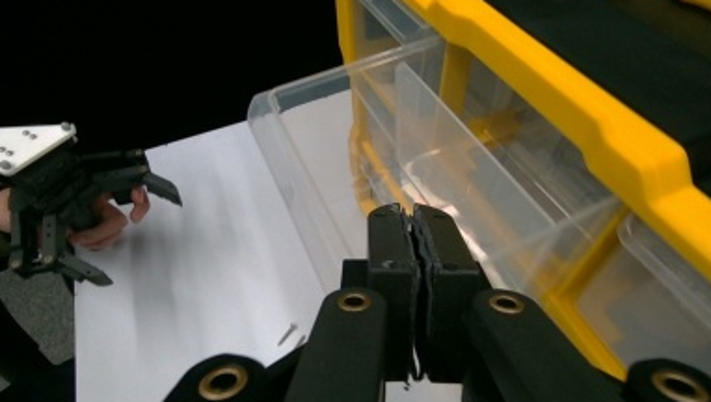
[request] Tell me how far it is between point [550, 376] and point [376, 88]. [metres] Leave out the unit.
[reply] 0.180
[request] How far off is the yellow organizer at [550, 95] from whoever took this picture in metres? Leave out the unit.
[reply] 0.151
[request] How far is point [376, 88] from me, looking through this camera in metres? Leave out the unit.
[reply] 0.211
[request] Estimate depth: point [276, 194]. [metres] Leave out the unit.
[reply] 0.534
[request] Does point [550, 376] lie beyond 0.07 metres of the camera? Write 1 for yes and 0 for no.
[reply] 0
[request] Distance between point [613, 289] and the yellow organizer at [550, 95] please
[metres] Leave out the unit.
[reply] 0.086
